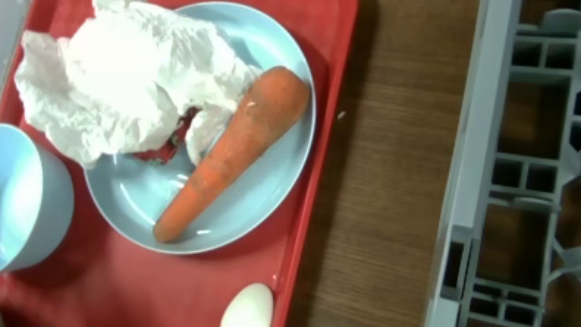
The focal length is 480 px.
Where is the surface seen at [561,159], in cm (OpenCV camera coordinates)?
(14.5, -0.2, 26.2)

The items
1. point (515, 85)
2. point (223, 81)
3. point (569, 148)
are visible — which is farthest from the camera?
point (223, 81)

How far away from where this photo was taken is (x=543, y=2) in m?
0.299

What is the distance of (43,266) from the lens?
0.369 meters

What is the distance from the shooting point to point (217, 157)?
1.020ft

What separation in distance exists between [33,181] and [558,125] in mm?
388

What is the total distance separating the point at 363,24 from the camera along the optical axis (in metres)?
0.337

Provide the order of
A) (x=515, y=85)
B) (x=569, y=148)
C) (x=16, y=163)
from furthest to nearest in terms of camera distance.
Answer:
(x=16, y=163) > (x=515, y=85) > (x=569, y=148)

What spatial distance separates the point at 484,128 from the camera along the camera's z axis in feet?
0.641

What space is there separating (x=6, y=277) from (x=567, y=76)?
0.427 metres

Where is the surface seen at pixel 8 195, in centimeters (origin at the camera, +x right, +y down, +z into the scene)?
(-24.0, 2.7, 39.1)

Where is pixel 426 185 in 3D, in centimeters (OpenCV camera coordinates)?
(8.3, 1.4, 29.7)

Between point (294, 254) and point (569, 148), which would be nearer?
point (569, 148)

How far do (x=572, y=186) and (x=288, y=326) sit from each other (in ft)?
0.608

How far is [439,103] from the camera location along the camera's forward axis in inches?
12.10

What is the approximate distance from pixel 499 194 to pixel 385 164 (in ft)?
0.230

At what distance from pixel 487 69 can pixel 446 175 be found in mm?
105

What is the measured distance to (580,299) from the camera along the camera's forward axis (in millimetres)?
255

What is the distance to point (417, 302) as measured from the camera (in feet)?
0.925

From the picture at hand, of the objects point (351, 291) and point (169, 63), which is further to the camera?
point (169, 63)

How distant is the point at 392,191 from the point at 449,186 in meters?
0.066

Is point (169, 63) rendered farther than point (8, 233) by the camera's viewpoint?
No

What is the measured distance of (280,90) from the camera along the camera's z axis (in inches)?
11.85
